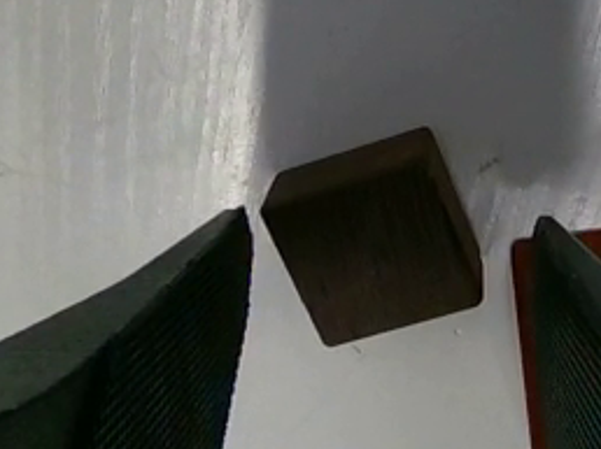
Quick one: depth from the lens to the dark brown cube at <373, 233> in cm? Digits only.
15.0

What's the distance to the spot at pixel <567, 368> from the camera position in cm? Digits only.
10.7

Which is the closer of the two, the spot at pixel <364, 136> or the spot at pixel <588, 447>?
spot at pixel <588, 447>

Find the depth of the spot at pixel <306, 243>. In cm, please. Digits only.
15.3

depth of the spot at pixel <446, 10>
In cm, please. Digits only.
14.4

